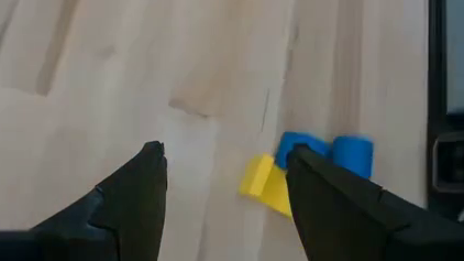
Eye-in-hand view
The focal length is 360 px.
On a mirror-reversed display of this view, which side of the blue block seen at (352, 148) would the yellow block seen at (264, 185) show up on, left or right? Right.
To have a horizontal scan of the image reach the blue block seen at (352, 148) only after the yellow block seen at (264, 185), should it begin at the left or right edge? Left.
